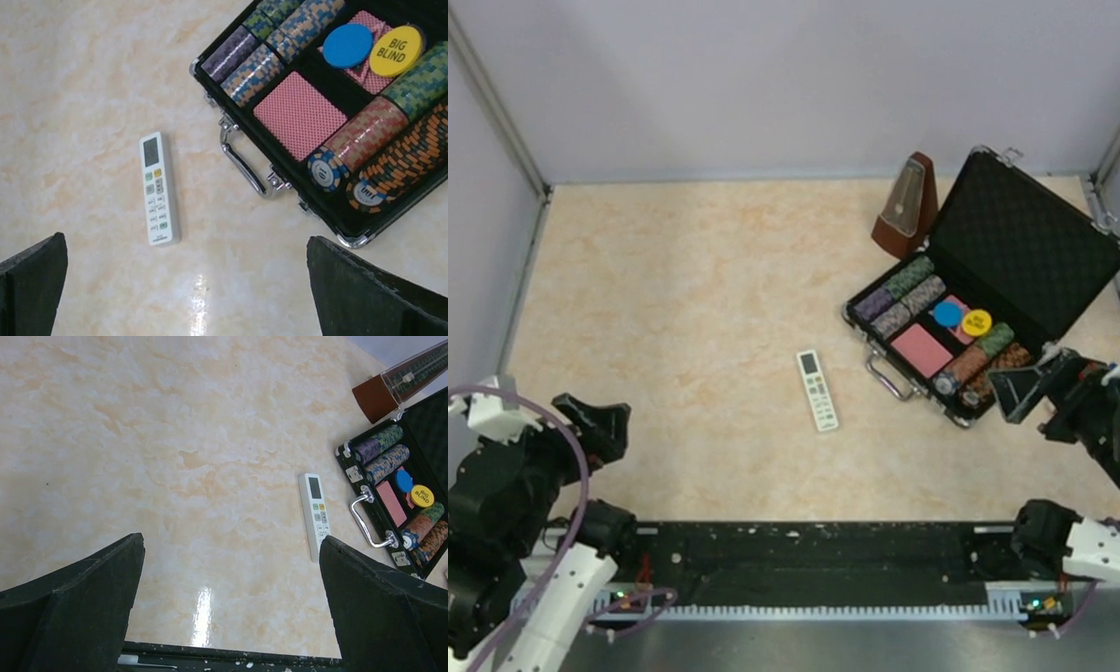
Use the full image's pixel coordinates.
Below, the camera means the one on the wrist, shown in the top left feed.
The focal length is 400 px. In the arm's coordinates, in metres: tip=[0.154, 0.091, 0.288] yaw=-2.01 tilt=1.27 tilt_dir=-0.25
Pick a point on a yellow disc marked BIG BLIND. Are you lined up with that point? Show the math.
Yellow disc marked BIG BLIND: at (394, 52)
Where the gripper would land if it went straight down: (338, 298)
Offset right in the picture ≈ 0.088 m
Offset up in the picture ≈ 0.222 m
Picture right, in the arm's axes = (cos(yaw), sin(yaw)) = (cos(-2.01), sin(-2.01)) = (-0.425, -0.905)
Picture up, in the arm's axes = (-sin(yaw), cos(yaw)) = (0.905, -0.425)
Move = offset right · picture right + offset up · picture up = 0.088 · (-0.425, -0.905) + 0.222 · (0.905, -0.425) = (0.164, -0.174) m
Target = tip + move = (0.154, 0.091) + (0.164, -0.174) = (0.318, -0.083) m
Length of the move = √(0.164² + (-0.174)²) = 0.239 m
Lined up (within 0.02 m)? 0.239 ≥ 0.02, so no
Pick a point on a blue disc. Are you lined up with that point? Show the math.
Blue disc: at (348, 44)
Where the gripper would land if it went straight down: (338, 298)
Offset right in the picture ≈ 0.047 m
Offset up in the picture ≈ 0.254 m
Picture right, in the arm's axes = (cos(yaw), sin(yaw)) = (cos(-2.01), sin(-2.01)) = (-0.425, -0.905)
Picture up, in the arm's axes = (-sin(yaw), cos(yaw)) = (0.905, -0.425)
Move = offset right · picture right + offset up · picture up = 0.047 · (-0.425, -0.905) + 0.254 · (0.905, -0.425) = (0.210, -0.150) m
Target = tip + move = (0.154, 0.091) + (0.210, -0.150) = (0.364, -0.059) m
Length of the move = √(0.210² + (-0.150)²) = 0.258 m
Lined up (within 0.02 m)? 0.258 ≥ 0.02, so no
